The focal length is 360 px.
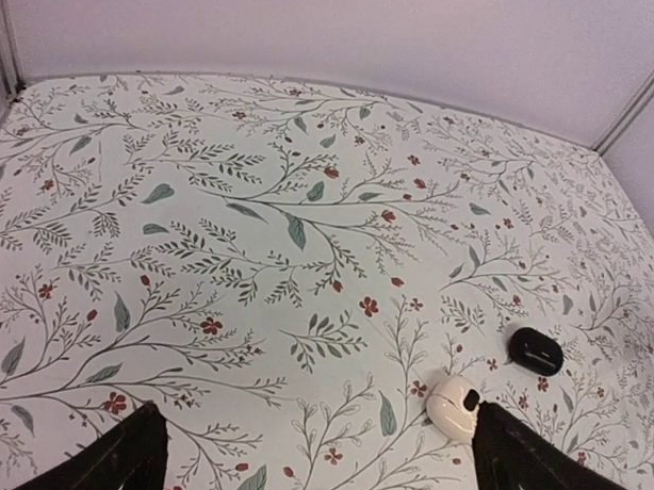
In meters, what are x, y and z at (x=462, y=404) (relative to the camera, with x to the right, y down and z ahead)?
(0.103, 0.120, 0.243)

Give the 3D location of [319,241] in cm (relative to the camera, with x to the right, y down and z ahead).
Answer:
(-0.7, -0.3, 32.1)

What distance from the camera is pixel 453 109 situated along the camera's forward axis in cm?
55.7

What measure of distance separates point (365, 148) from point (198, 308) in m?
0.263

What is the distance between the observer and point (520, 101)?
0.580 m

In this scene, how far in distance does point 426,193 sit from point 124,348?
0.337m

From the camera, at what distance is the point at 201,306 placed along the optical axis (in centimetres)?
25.8

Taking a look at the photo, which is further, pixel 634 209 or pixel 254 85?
pixel 634 209

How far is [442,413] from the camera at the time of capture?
240mm

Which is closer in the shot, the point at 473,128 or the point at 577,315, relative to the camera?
the point at 577,315

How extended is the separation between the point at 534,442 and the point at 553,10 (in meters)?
0.631

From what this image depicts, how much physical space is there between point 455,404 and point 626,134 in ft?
2.779

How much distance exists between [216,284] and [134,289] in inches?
2.56

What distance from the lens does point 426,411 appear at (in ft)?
0.844

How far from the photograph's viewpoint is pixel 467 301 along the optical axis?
0.328 metres

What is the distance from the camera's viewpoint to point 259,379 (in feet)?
0.788

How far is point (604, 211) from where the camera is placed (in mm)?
533

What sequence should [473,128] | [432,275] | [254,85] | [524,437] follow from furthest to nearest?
[473,128], [254,85], [432,275], [524,437]

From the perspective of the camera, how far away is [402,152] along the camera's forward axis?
428 mm

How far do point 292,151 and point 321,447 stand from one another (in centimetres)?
28.5

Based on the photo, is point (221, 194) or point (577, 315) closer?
point (221, 194)

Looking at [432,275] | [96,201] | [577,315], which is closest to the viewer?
[96,201]

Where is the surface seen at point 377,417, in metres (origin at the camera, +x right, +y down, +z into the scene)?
(0.038, 0.127, 0.247)
